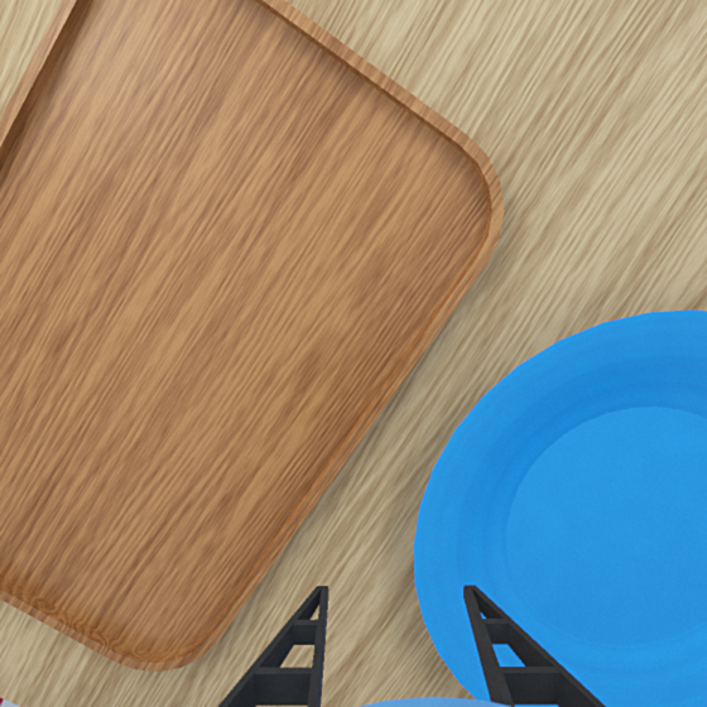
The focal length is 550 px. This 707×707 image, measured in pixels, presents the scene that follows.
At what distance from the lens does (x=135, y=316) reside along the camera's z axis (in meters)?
0.239

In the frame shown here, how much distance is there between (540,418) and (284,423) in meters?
0.113

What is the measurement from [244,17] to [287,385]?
0.489 ft

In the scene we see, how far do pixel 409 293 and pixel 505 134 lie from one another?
0.248 ft

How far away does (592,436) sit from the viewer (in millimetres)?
250

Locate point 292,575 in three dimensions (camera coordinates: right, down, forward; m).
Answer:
(-0.030, 0.107, 0.268)

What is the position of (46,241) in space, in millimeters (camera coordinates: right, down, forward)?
(-129, -47, 232)

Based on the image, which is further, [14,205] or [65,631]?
[65,631]

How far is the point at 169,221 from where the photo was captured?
231mm

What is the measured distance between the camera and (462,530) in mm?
249

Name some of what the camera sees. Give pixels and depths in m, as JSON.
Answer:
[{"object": "tray", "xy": [205, 302], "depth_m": 0.238}, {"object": "plate", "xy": [582, 514], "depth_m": 0.257}]

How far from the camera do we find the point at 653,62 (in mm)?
222

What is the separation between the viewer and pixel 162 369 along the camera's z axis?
0.799 feet

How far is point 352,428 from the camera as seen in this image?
249 mm

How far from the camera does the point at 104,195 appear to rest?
229 mm

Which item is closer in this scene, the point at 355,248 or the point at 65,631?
the point at 355,248

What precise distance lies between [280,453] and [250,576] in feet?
0.199
